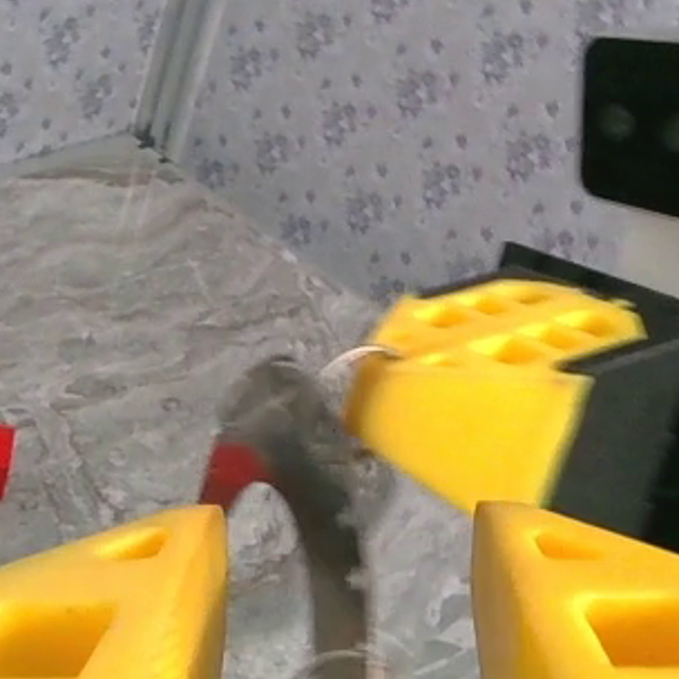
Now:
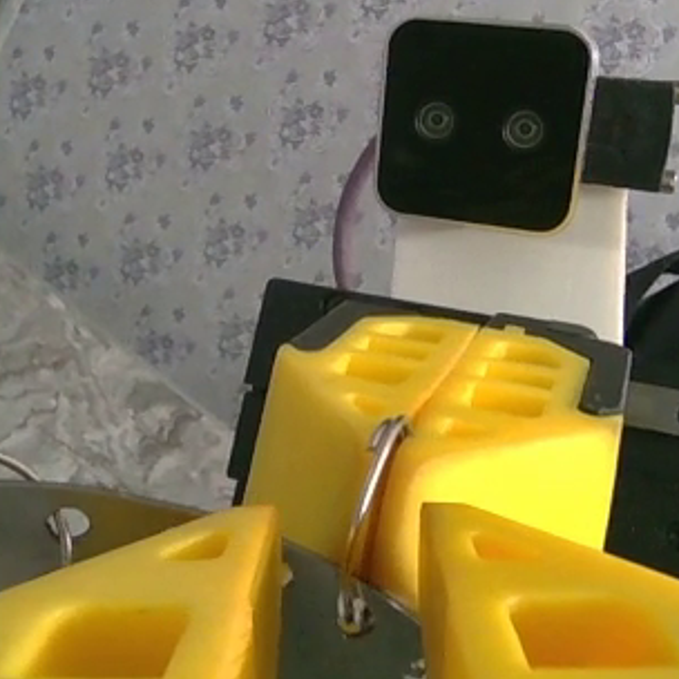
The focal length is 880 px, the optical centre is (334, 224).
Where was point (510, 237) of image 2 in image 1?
moved
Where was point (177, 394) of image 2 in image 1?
hidden
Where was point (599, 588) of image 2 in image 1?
on the gripper
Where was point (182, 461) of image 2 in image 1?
hidden
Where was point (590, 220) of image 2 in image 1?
moved
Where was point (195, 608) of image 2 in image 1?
on the gripper
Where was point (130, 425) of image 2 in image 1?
hidden
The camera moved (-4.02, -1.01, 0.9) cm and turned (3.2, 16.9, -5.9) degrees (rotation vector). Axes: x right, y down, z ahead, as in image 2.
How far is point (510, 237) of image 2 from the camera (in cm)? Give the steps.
Match in image 1: it moved, so can't triangulate
Depth ≈ 18.4 cm
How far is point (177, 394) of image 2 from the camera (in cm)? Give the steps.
Match in image 1: hidden, so can't triangulate
Depth ≈ 72.4 cm
